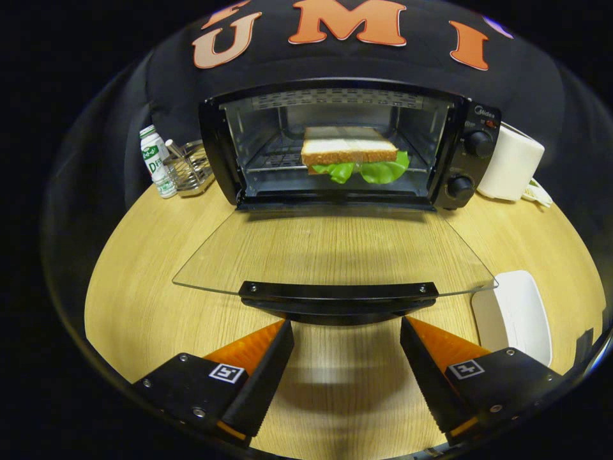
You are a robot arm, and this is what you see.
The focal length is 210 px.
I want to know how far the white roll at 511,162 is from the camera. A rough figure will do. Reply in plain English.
Looks like 19 centimetres.
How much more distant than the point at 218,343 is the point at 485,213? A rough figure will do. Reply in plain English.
About 7 centimetres further away.
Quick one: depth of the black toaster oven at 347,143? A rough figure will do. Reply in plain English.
About 21 centimetres.
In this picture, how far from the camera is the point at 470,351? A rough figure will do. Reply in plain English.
Approximately 6 centimetres.
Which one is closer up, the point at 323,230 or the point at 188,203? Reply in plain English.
Pretty sure it's the point at 323,230.
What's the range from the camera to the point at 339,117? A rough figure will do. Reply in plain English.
Looks like 35 centimetres.
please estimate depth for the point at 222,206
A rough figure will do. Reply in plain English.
It's roughly 31 centimetres from the lens.
